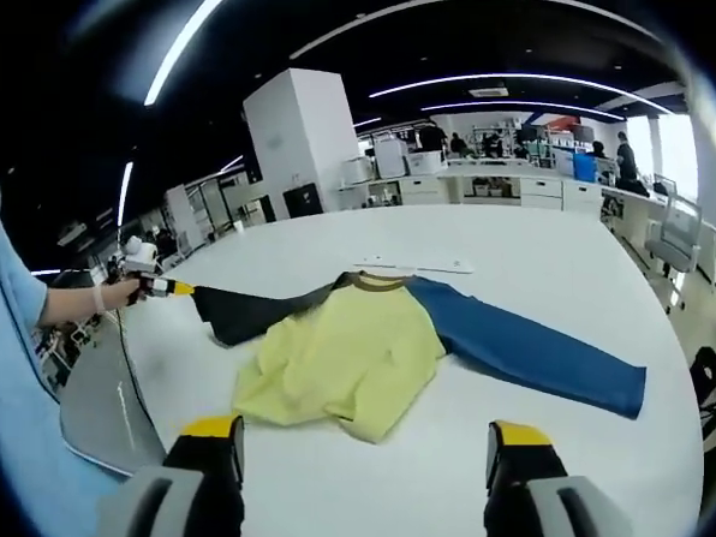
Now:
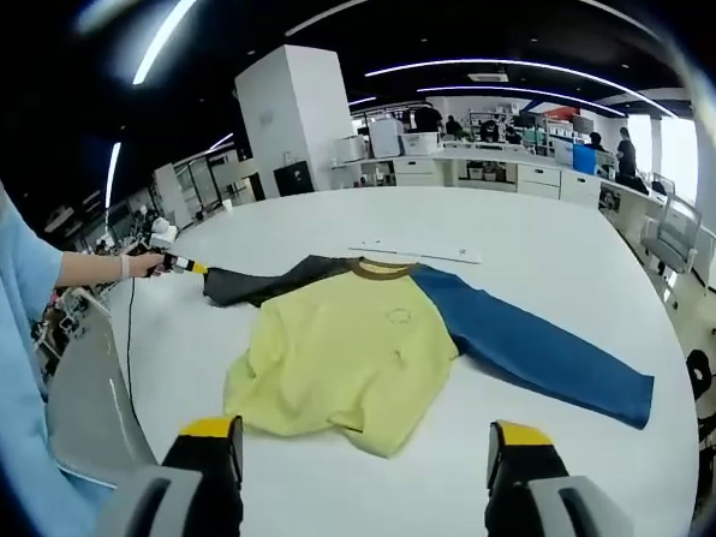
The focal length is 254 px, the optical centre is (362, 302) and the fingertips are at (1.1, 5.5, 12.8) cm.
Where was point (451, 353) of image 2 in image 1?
[438, 352]
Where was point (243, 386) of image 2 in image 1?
[251, 382]
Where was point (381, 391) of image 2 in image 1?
[373, 385]
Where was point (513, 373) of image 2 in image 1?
[498, 368]
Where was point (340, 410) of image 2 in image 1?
[335, 402]
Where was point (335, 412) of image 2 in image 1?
[331, 404]
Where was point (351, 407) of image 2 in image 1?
[345, 400]
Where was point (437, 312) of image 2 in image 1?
[428, 317]
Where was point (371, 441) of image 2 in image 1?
[361, 429]
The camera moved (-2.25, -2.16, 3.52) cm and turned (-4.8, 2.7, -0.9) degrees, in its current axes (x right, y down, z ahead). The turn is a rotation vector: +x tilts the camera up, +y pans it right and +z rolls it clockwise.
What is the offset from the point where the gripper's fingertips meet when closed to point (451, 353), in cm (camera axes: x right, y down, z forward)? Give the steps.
Match in image 1: (438, 352)
Lens distortion: small
With the camera's turn undone = (438, 352) rotated by (4.8, -2.7, 0.9) degrees = (424, 331)
Disparity in x = 424 - 451 = -27 px
Pixels from centre = 424 - 362 = 62 px
Depth = (focal length * move right - pixels from centre * move ahead) / disparity = (254 * (-2.25) - 62 * 3.52) / (-27) = (-571.5 - 218.24) / (-27) = -789.74 / (-27) = 29.2 cm
Right of the camera ~ 10.9 cm
Down from the camera ~ 6.3 cm
Offset = (right, down, depth) - fingertips = (10.9, 6.3, 29.2) - (1.1, 5.5, 12.8) = (9.8, 0.8, 16.4) cm
Is that point where the fingertips would close? no
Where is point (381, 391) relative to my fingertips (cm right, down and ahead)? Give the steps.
Match in image 1: (373, 385)
Lens distortion: small
With the camera's turn undone = (373, 385) rotated by (4.8, -2.7, 0.9) degrees = (360, 362)
Disparity in y = 362 - 391 = -29 px
Pixels from centre = 362 - 302 = 60 px
Depth = (focal length * move down - pixels from centre * move ahead) / disparity = (254 * (-2.16) - 60 * 3.52) / (-29) = (-548.64 - 211.2) / (-29) = -759.84 / (-29) = 26.2 cm
Right of the camera ~ 2.1 cm
Down from the camera ~ 9.6 cm
Offset = (right, down, depth) - fingertips = (2.1, 9.6, 26.2) - (1.1, 5.5, 12.8) = (1.0, 4.1, 13.4) cm
Is that point where the fingertips would close? no
